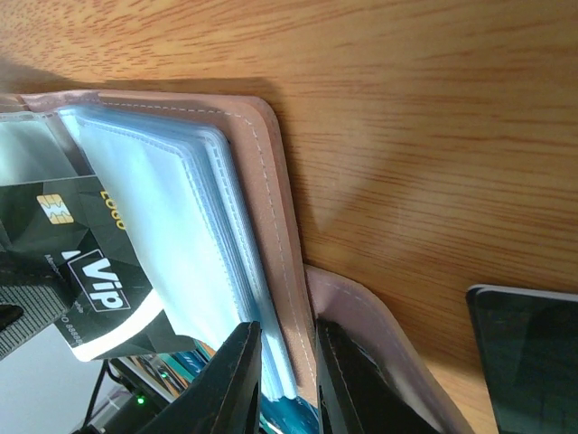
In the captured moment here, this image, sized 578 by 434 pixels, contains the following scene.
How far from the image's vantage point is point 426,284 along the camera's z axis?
65 mm

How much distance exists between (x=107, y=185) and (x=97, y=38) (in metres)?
0.046

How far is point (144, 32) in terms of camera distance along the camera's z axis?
0.071 meters

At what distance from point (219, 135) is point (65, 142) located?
7.4cm

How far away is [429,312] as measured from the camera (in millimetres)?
69

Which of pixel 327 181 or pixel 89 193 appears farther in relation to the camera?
pixel 89 193

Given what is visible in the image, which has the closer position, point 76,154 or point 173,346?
point 76,154

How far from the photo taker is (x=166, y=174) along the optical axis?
0.263 ft

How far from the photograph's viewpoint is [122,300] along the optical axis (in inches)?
5.43

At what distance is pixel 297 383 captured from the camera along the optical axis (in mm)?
116

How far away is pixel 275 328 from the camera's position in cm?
9.7

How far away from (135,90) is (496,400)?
0.103 m

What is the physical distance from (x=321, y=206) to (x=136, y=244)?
0.080 meters

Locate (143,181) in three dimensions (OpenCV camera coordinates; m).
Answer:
(-0.037, -0.009, 0.091)

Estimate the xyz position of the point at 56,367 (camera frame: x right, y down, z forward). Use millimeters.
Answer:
(-456, 303, 696)

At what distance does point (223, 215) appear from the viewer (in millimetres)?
80

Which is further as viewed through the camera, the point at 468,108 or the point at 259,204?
the point at 259,204

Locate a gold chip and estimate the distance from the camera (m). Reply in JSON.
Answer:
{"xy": [55, 210], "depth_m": 0.120}
